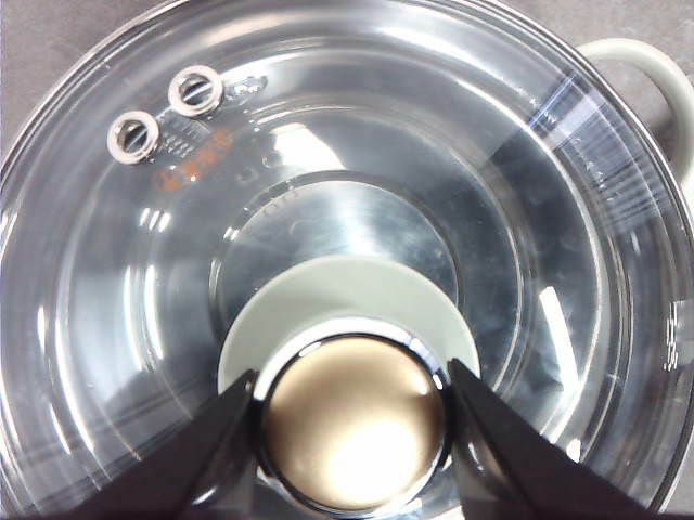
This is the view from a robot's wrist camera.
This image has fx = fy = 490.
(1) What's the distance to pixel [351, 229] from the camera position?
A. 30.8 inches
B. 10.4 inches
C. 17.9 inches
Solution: B
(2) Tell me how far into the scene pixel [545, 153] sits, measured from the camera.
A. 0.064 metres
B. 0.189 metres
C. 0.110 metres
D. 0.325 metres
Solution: B
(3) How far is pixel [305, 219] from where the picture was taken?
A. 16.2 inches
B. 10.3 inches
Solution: B
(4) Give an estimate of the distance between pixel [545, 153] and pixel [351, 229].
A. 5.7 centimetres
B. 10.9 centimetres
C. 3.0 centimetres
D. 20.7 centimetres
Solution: B
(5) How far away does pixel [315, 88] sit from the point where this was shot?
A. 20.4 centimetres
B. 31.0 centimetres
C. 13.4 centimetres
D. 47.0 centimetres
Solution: A
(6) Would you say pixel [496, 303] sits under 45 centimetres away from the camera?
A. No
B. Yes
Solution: B
